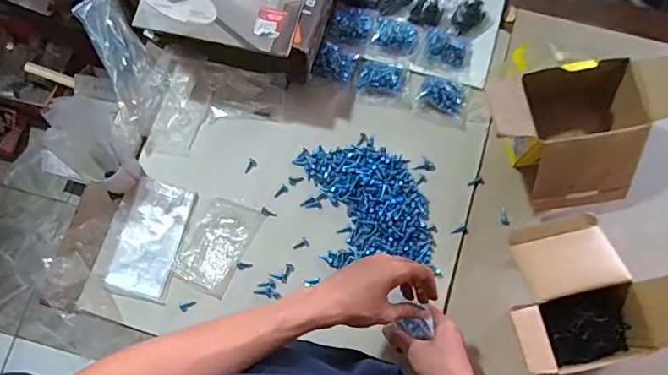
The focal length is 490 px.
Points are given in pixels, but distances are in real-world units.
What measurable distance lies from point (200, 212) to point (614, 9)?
2.430ft

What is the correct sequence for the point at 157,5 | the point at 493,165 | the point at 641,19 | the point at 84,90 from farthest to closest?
the point at 84,90 → the point at 641,19 → the point at 493,165 → the point at 157,5

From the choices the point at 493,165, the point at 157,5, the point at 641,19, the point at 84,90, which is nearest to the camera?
the point at 157,5

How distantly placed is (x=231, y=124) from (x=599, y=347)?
0.56 meters

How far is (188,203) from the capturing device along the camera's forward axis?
0.68 meters

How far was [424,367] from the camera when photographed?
1.743 feet

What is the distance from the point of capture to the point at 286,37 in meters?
0.64

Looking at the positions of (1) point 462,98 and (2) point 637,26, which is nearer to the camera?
(1) point 462,98

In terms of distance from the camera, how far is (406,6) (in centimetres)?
76.1

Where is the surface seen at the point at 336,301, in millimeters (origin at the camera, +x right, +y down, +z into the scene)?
(2, 113, 482)

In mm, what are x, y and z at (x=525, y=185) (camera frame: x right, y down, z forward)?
(267, -2, 700)

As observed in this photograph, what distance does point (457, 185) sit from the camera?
0.70 metres

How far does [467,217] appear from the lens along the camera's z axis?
0.69 m

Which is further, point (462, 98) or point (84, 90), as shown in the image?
point (84, 90)

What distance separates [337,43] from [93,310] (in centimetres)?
51.0

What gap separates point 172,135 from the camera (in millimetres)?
711

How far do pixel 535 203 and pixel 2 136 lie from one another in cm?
154.2

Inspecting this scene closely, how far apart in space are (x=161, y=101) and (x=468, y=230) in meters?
0.47

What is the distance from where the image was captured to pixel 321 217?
2.240ft

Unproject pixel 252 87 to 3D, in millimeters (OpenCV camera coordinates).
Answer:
(-119, -144, 712)

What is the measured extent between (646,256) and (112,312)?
0.72m

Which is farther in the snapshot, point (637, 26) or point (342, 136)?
point (637, 26)

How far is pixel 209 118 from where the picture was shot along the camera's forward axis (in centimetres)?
71.7
